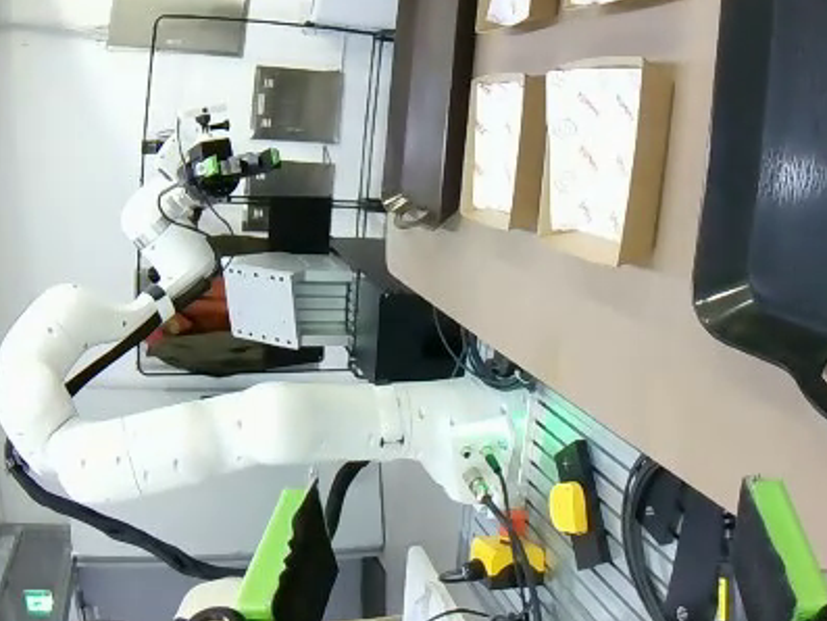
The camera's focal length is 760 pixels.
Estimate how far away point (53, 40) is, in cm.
336.7
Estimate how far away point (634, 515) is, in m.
0.77
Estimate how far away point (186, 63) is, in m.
3.69
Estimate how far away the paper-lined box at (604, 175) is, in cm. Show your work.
Real size ≈ 14.6 cm
Endpoints: (599, 261), (611, 59)
Size in pixels = √((611 − 599)² + (261 − 59)²) = 202 px
Depth = focal length × real size ÷ size in pixels = 760 × 14.6 ÷ 202 = 54.9 cm
